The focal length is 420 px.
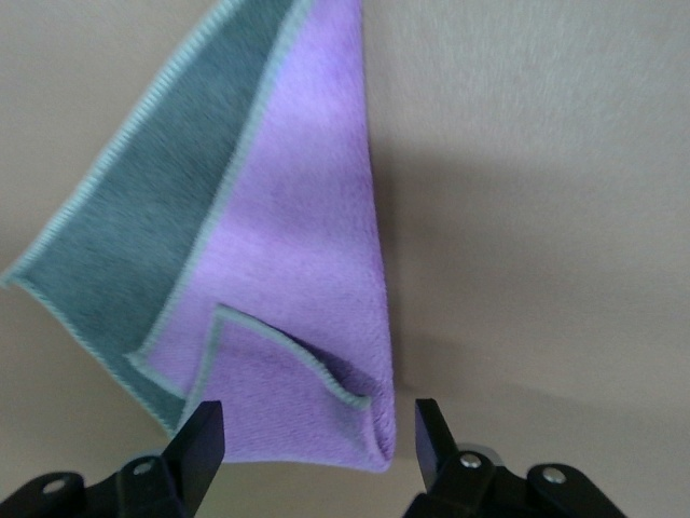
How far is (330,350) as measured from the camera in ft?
0.66

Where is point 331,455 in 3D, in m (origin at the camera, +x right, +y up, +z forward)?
(-0.009, -0.104, 0.220)

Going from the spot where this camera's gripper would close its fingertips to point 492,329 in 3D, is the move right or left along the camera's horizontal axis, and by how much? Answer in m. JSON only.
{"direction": "right", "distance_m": 0.074}

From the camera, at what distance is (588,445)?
0.19 metres

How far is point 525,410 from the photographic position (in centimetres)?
19.0

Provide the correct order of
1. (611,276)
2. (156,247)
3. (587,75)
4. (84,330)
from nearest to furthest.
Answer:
(587,75)
(611,276)
(156,247)
(84,330)

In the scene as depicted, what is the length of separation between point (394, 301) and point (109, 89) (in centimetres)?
15.6

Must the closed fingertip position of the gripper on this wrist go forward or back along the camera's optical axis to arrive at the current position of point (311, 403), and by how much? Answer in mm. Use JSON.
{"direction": "forward", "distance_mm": 48}

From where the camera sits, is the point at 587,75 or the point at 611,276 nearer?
the point at 587,75

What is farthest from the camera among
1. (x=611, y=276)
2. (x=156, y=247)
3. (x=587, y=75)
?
(x=156, y=247)

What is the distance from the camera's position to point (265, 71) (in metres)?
0.17

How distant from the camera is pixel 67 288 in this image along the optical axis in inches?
8.76

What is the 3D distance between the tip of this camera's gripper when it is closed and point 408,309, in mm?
59

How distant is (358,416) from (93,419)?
16.8 centimetres

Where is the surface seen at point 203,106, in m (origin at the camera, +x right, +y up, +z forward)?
(-0.061, 0.065, 0.175)

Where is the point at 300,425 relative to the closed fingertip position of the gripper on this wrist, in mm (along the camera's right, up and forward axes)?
(-14, -27, 55)

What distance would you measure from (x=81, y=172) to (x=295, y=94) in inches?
4.48

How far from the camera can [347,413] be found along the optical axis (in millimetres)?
209

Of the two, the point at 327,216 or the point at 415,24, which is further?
the point at 327,216

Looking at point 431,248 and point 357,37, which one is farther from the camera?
point 431,248

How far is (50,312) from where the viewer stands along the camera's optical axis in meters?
0.23

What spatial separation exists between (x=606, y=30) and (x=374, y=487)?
228 millimetres

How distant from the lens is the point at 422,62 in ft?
0.50

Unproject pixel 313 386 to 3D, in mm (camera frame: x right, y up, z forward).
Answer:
(-17, -63, 209)

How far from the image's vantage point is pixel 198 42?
166 millimetres

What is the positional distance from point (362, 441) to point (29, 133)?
0.725 feet

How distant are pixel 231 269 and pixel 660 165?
7.01 inches
